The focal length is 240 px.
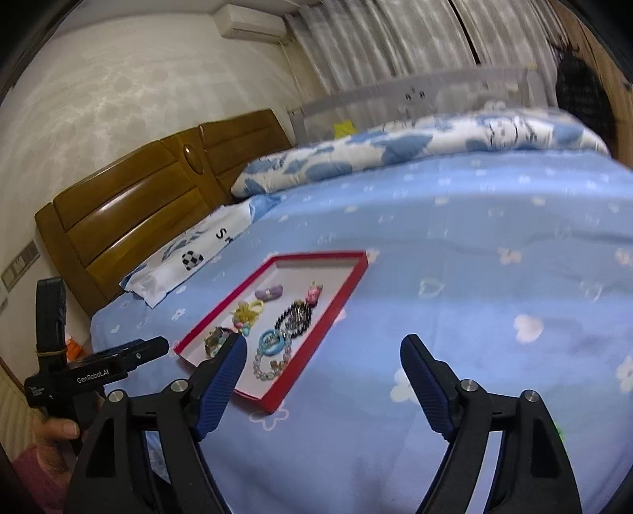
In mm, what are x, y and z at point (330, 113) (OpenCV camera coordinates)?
(67, -1149, 1507)

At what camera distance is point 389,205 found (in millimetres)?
578

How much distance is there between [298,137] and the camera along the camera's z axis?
5.651 ft

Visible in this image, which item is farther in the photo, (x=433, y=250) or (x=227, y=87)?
(x=227, y=87)

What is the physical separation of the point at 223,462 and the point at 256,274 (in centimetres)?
35.1

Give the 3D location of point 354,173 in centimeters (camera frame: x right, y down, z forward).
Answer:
(14.2, -42.1, 98.5)

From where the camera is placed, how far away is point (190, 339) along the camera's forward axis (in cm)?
34.4

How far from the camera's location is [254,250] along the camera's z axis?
0.65 metres

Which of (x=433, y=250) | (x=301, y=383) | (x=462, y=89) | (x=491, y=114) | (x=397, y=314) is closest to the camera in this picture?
(x=301, y=383)

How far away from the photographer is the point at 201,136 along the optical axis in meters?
1.10

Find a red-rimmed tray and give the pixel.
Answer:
(336, 300)

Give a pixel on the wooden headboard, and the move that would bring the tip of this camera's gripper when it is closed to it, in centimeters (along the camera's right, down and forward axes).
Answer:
[139,213], offset (-81.7, -29.5, 71.6)

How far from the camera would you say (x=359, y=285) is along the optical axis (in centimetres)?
36.4

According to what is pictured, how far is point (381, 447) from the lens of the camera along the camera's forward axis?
154 millimetres

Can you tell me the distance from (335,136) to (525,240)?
5.385 feet

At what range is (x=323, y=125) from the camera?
1.60 metres

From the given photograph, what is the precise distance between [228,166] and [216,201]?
24.4 centimetres

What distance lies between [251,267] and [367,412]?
1.461ft

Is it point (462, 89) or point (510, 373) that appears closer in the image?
point (510, 373)
